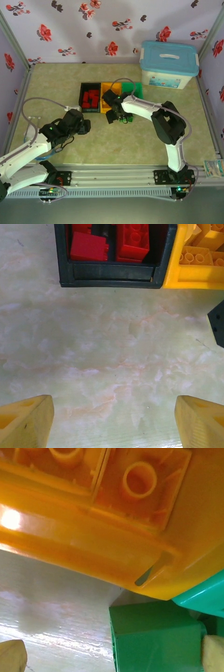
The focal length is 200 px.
Sideways, where's the yellow bin at column 71, row 542 compared to the fingertips (centimetres)?
1.4 to the left
Find how much the yellow bin at column 71, row 542 is above or below the end effector axis, per the wrist camera. Use centimetres.
5.2 up
What do the fingertips have to move, sideways, up/down and forward/back, to reach the green lego at column 154, row 645 (centimetres)?
1.8 to the right; 0.4 up; 0.3 back
